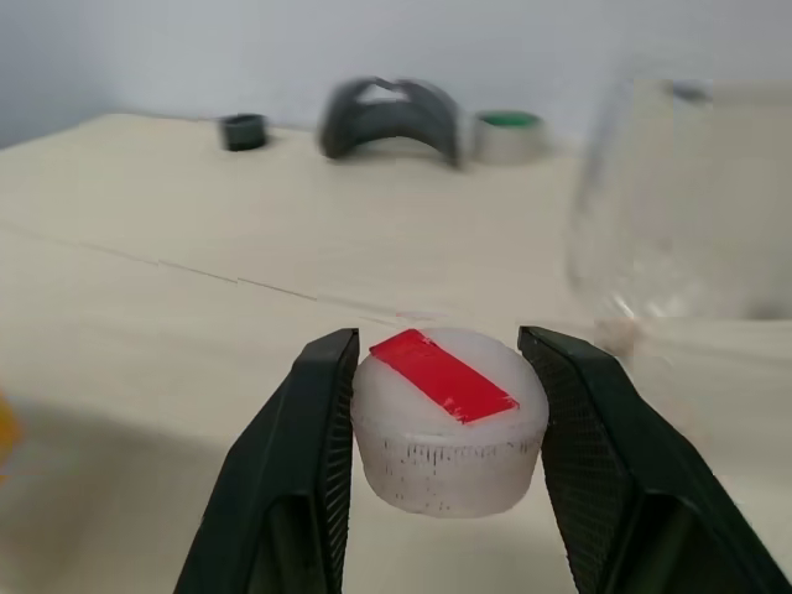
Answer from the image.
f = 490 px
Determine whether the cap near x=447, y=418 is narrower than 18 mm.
No.

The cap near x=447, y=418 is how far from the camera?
I'd estimate 74 mm.

